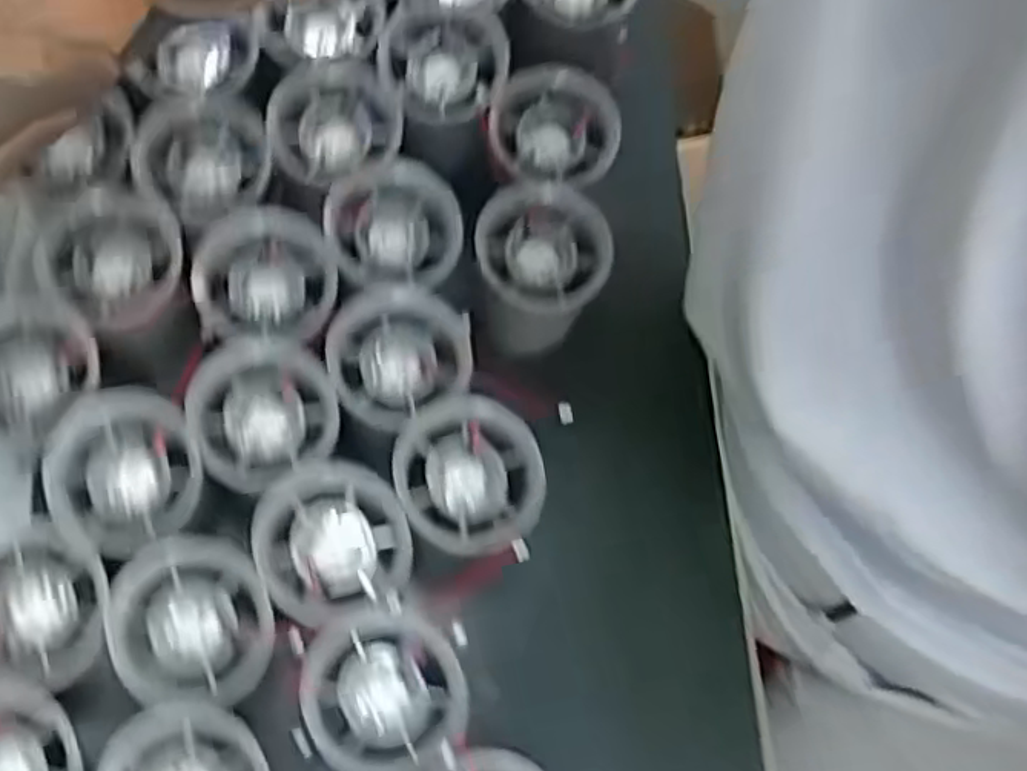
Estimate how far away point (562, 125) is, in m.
0.39
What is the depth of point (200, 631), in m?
0.32
